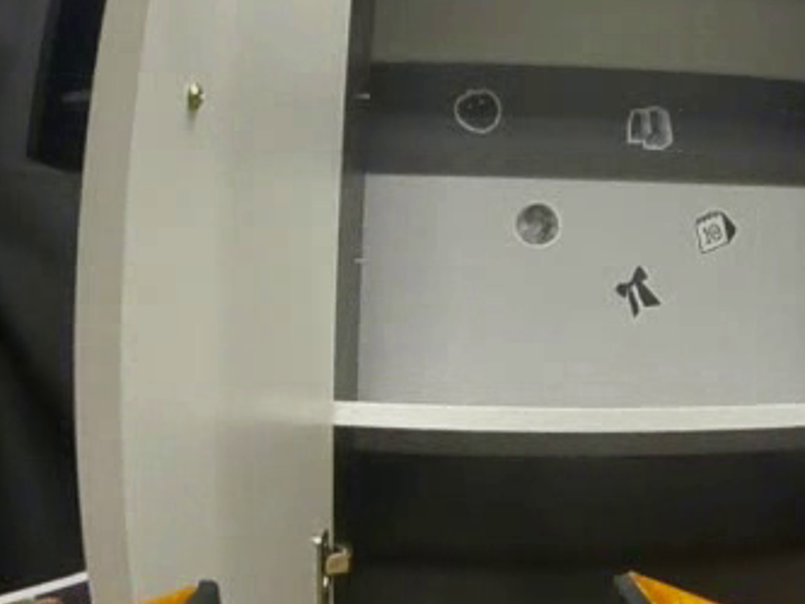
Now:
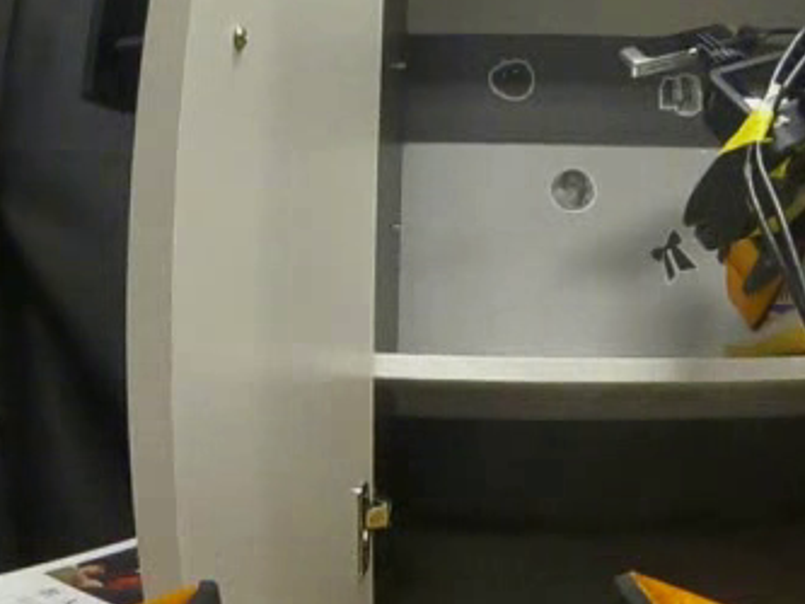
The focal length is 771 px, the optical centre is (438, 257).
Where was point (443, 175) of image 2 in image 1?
[406, 208]
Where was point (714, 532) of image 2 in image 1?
[676, 568]
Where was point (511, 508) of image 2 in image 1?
[471, 544]
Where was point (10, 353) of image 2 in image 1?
out of view
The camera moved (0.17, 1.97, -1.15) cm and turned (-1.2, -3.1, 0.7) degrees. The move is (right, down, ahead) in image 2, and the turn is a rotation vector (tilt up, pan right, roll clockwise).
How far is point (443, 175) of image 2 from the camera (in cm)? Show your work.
Same point in image 1: (406, 208)
Lens distortion: too large to triangulate
Depth ≈ 71.0 cm
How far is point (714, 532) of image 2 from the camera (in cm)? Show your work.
Same point in image 1: (676, 568)
Lens distortion: too large to triangulate
Depth ≈ 63.8 cm
